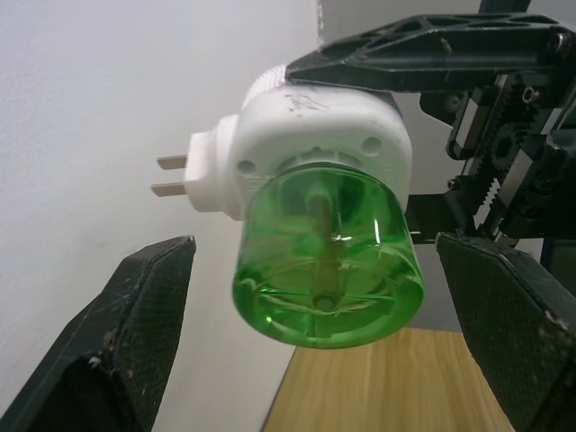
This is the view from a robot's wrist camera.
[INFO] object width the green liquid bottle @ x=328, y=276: 44 millimeters.
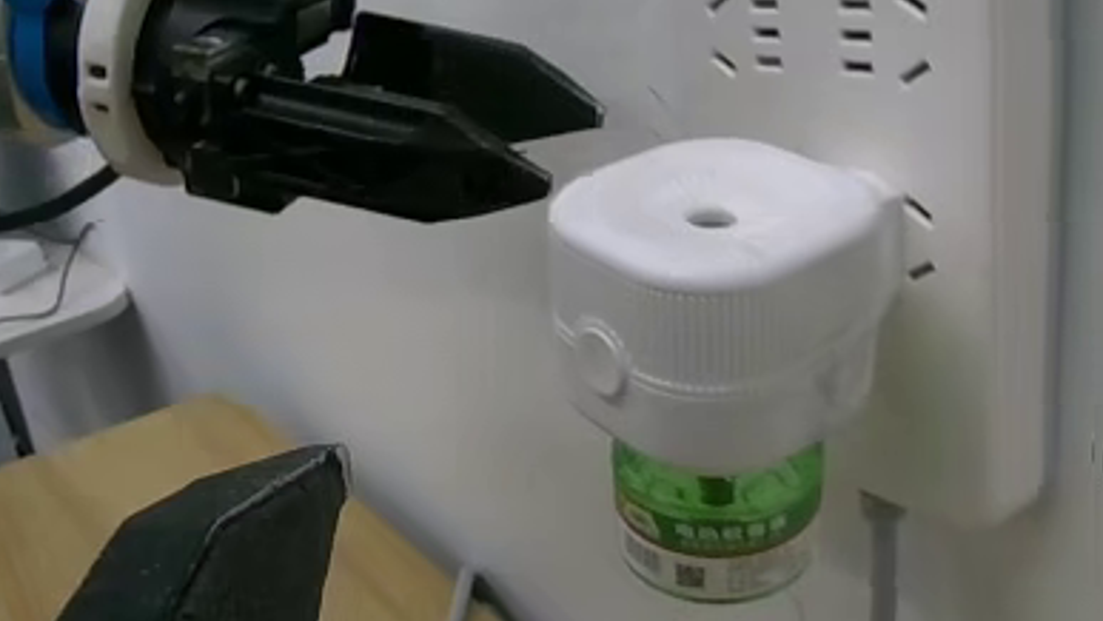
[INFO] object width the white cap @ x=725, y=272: 65 millimeters.
